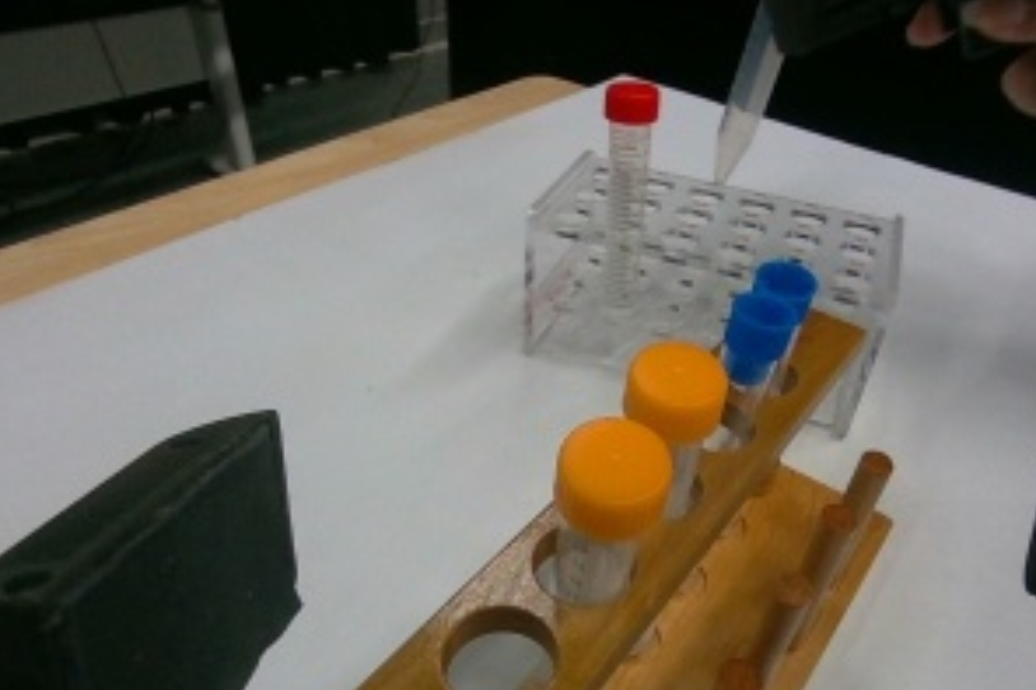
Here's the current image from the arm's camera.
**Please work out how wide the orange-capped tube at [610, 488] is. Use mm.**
19 millimetres

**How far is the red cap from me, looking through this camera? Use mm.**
283 millimetres

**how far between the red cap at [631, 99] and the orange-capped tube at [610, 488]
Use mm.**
200 millimetres

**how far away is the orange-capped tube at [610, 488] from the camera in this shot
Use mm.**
132 millimetres

